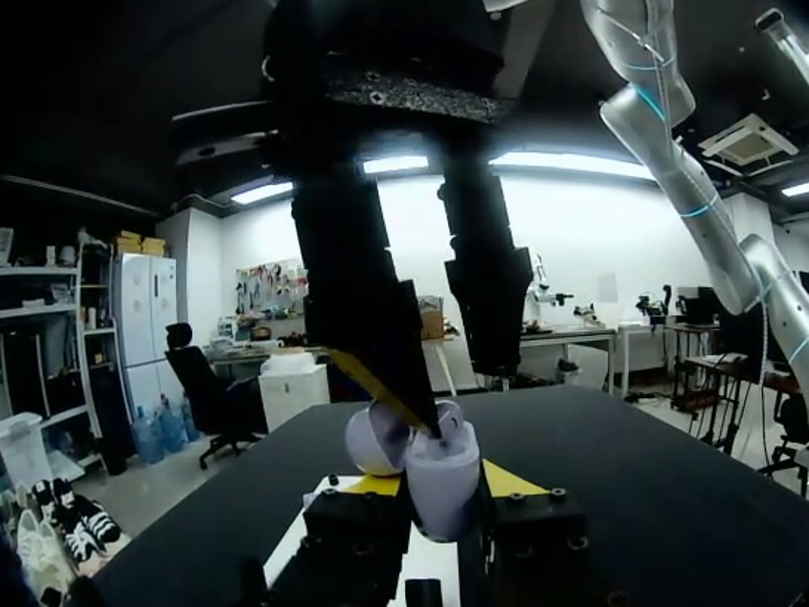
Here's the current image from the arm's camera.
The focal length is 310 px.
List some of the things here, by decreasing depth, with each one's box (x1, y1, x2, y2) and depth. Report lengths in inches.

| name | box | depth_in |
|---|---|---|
| cardboard box | [419, 296, 444, 339] | 98.6 |
| white plastic bin | [259, 354, 330, 432] | 79.6 |
| black office chair | [166, 323, 266, 469] | 71.7 |

